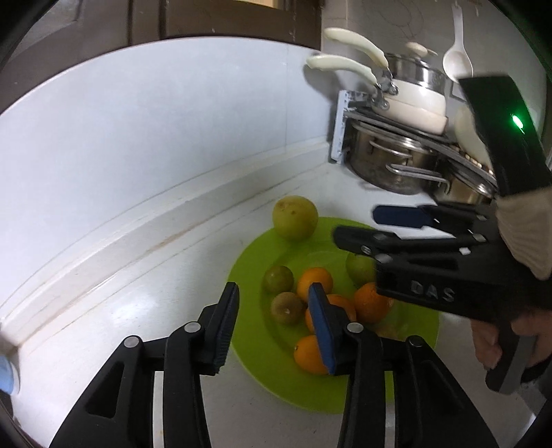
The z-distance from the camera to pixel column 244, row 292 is 7.5 inches.
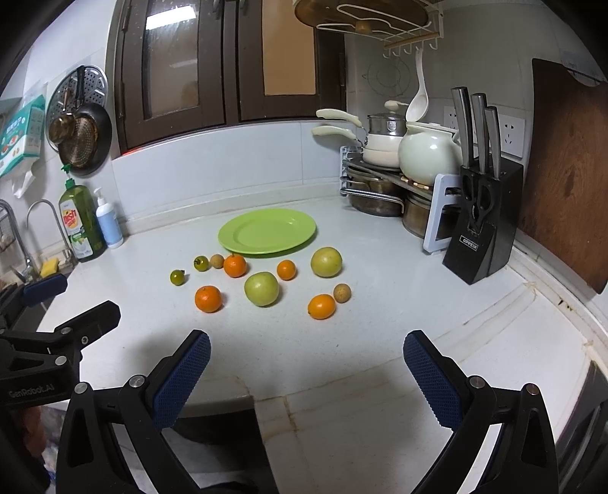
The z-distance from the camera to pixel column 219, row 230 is 20.3 inches.
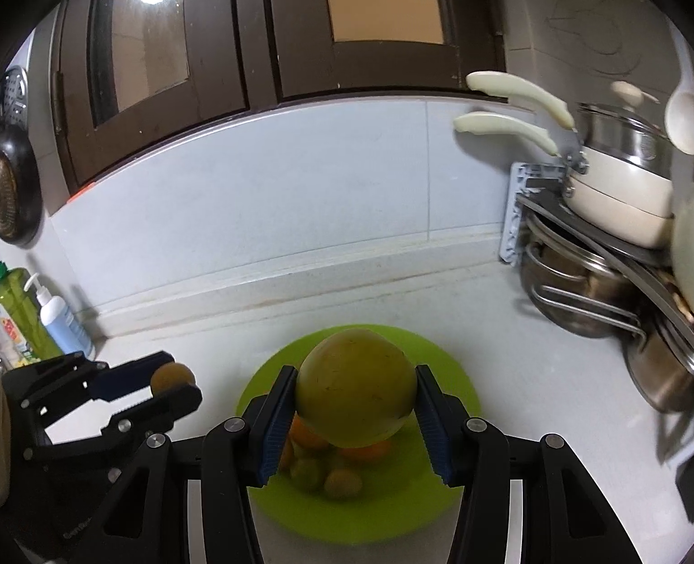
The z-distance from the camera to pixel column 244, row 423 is 2.9 inches.
